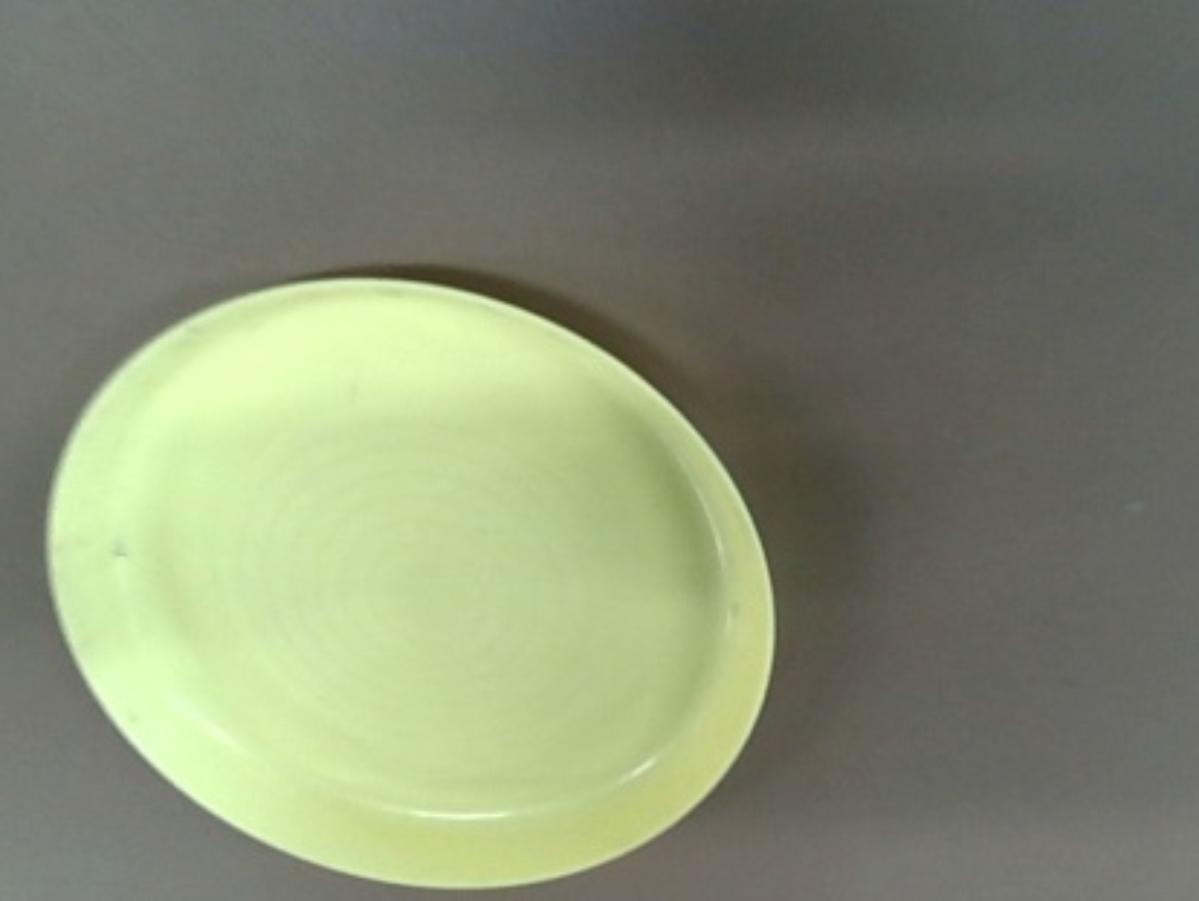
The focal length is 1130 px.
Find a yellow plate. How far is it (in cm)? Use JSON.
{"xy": [409, 580], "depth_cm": 30.2}
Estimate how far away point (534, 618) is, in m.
0.305
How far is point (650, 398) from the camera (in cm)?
25.9
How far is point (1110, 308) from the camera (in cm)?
25.4
